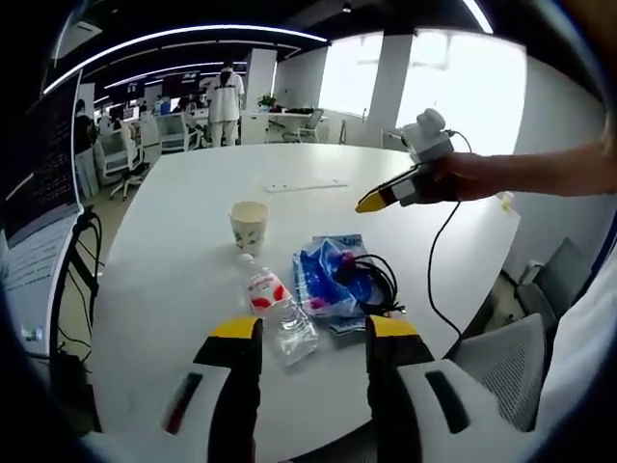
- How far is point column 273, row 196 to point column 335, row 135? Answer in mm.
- Around 3484mm.
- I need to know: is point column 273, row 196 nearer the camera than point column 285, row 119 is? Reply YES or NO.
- YES.
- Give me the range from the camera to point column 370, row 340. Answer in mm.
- Around 83mm.
